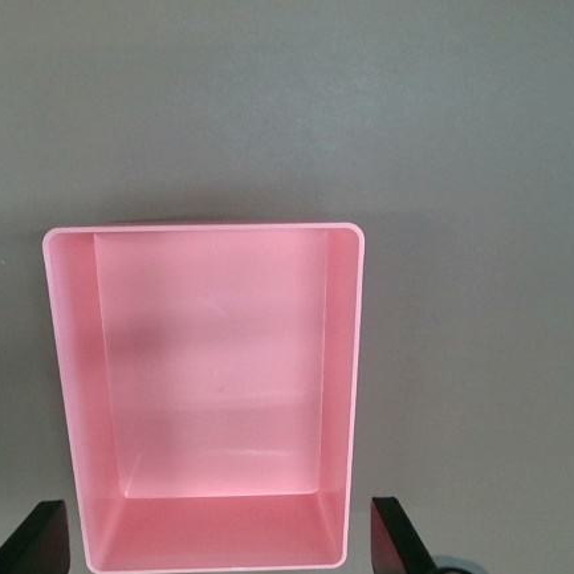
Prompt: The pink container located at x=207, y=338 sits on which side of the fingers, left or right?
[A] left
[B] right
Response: [A] left

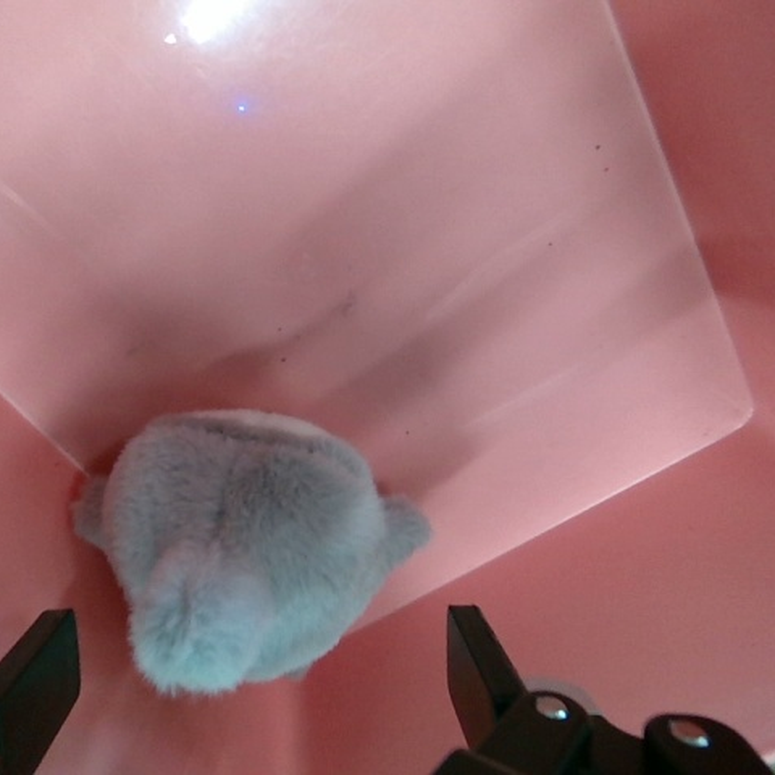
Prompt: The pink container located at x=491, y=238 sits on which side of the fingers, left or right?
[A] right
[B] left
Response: [A] right

